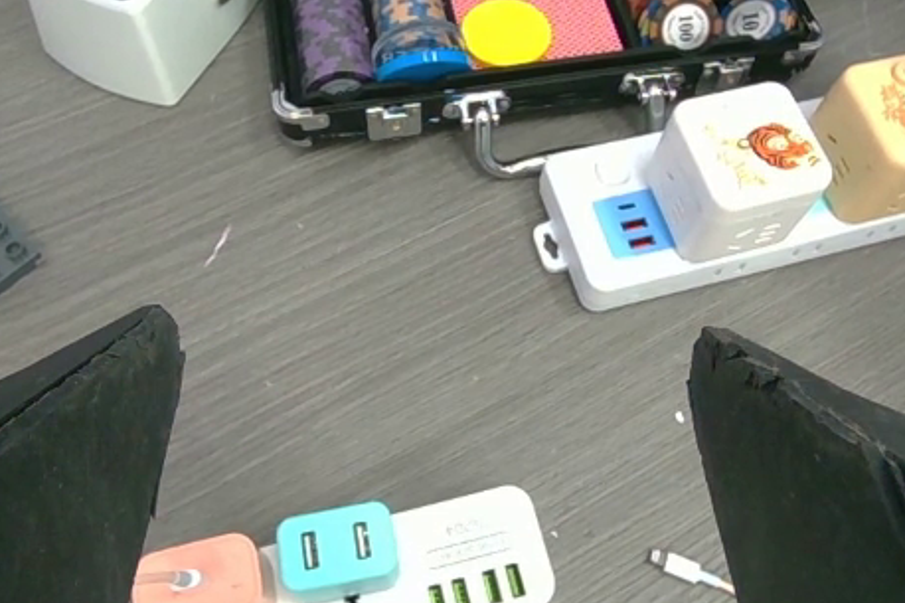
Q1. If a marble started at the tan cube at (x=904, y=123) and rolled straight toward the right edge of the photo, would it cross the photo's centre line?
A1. No.

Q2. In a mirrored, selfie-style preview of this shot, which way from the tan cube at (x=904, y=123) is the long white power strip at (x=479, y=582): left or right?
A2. Right.

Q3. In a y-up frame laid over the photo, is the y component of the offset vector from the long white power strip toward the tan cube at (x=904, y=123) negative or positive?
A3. Positive.

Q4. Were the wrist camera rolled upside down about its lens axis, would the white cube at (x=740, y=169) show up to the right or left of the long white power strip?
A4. Left.

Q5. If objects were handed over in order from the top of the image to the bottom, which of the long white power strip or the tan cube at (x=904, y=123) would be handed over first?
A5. The tan cube.

